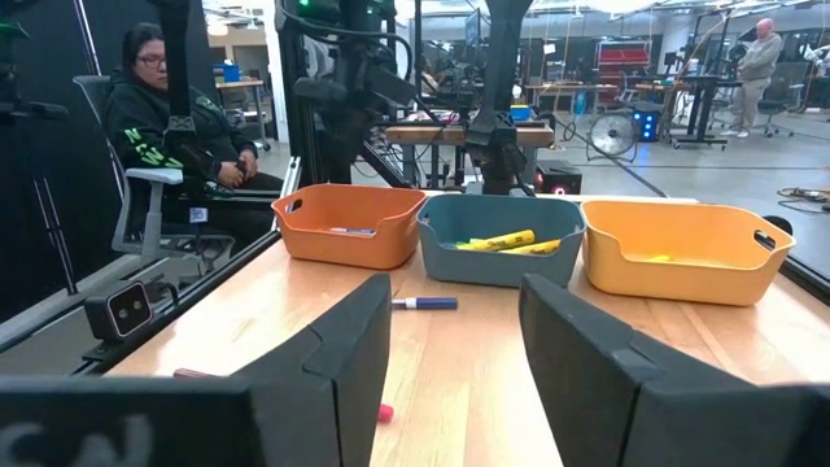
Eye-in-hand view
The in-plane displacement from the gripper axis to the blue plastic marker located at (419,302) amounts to 1 centimeter left and 19 centimeters down.
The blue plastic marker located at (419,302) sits 48 centimeters from the camera.
